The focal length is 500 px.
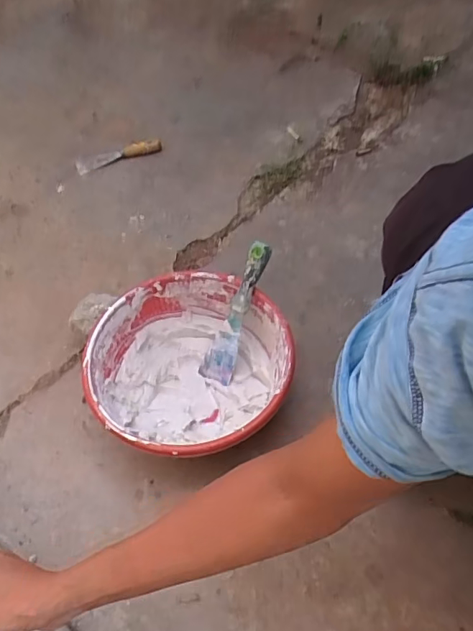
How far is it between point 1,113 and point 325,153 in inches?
26.04

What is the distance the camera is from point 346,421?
31.7 centimetres

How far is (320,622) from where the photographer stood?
1.758ft

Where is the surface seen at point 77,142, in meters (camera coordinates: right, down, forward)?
(-0.334, -0.363, 1.045)

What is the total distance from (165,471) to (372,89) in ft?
3.126

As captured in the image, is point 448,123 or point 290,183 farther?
point 448,123

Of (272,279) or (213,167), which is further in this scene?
(213,167)

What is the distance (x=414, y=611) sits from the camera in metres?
0.539

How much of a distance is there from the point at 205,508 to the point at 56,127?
0.910m

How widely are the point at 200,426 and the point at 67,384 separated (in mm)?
207

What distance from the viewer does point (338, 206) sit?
2.940 feet

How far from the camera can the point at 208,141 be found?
102.9cm

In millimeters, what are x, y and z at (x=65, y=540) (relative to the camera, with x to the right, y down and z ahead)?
(-204, 267, 593)

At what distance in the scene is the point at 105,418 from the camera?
0.580m

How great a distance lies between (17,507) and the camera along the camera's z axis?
612 mm

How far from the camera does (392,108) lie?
1.087 metres

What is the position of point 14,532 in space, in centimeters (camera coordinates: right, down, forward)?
(-26.9, 26.3, 60.2)

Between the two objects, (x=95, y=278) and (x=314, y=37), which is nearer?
(x=95, y=278)

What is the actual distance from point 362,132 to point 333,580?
849mm

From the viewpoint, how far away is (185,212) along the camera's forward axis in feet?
2.918

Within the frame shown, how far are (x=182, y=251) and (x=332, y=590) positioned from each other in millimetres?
554

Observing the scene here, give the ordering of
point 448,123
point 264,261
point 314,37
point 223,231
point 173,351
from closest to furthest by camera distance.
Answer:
point 264,261, point 173,351, point 223,231, point 448,123, point 314,37

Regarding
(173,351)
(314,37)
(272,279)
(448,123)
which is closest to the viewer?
(173,351)
